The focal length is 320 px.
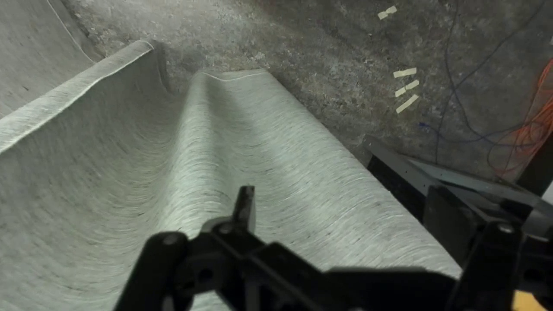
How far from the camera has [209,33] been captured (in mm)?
1140

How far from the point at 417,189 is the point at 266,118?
0.644 m

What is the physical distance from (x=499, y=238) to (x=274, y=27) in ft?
3.888

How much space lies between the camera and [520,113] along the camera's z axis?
1.542m

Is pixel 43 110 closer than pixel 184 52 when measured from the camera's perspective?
Yes

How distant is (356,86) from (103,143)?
3.487 feet

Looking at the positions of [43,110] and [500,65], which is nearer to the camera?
[43,110]

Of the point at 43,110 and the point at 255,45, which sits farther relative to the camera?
the point at 255,45

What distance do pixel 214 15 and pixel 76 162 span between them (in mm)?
883

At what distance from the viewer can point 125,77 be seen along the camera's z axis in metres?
0.638

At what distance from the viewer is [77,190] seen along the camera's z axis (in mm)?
381

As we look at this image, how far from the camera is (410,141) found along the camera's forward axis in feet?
4.863

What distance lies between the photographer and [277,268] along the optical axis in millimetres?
88

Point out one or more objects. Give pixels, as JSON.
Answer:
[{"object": "orange cable", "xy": [538, 121]}, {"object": "curtain", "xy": [281, 155]}]

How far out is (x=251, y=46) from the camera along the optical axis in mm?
1184

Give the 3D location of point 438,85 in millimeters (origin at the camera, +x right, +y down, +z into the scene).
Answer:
(704, -316, 1397)

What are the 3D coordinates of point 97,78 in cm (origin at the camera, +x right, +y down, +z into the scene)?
(-28.7, -12.4, 50.4)

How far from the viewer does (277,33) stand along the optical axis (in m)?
1.183
